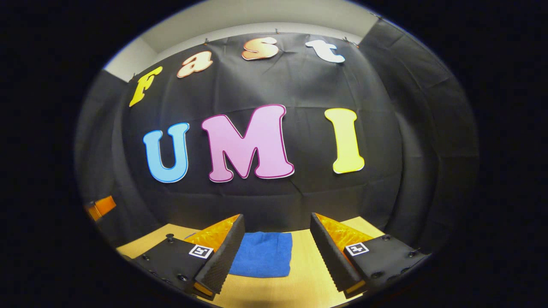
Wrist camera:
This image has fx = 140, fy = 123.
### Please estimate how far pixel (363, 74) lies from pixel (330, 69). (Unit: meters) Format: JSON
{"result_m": 0.217}

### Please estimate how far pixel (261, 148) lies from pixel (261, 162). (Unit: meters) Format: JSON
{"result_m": 0.057}

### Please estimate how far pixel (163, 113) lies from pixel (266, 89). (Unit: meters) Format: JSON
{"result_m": 0.543}

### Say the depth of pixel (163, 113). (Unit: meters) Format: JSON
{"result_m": 0.495}

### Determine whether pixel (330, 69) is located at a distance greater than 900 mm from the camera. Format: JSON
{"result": false}

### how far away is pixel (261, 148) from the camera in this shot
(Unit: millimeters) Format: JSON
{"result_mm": 486}

